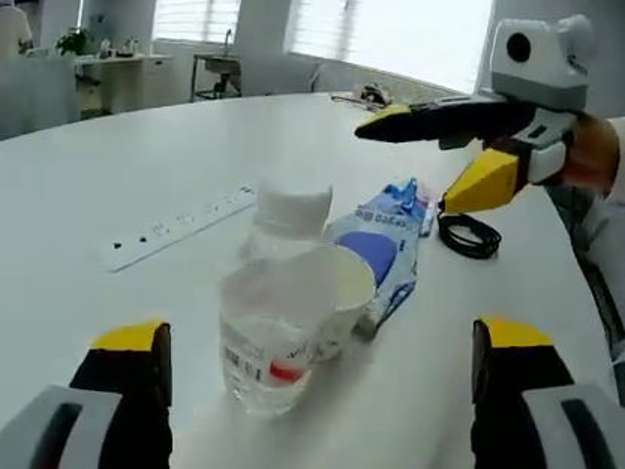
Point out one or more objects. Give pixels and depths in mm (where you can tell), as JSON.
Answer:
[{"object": "blue-and-white packet", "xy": [385, 247], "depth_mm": 405}, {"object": "white power strip", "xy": [182, 224], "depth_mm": 390}, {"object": "clear plastic bottle", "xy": [269, 322]}, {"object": "white paper cup", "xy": [325, 280], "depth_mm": 156}, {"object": "coiled black cable", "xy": [466, 235]}]

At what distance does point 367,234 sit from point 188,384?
293mm

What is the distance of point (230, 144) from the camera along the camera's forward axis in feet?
2.191

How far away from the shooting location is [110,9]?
3.656 m

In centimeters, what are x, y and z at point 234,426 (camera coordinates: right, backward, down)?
(-5.6, -19.5, 14.2)

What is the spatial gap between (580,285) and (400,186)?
419 mm

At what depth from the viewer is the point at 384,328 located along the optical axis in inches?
11.96

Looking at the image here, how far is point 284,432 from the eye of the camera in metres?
0.199

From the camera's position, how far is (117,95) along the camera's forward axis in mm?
2945

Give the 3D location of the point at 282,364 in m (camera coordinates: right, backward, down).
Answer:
(-0.016, -0.156, 0.069)

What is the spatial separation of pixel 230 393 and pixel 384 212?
1.104ft

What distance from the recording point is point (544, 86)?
0.159 m

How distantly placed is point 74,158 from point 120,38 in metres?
5.201

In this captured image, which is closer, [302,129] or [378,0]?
[302,129]

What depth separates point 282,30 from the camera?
247.7 centimetres

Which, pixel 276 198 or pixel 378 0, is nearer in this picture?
pixel 276 198

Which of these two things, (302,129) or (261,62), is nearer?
(302,129)

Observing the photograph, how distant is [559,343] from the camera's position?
290 millimetres
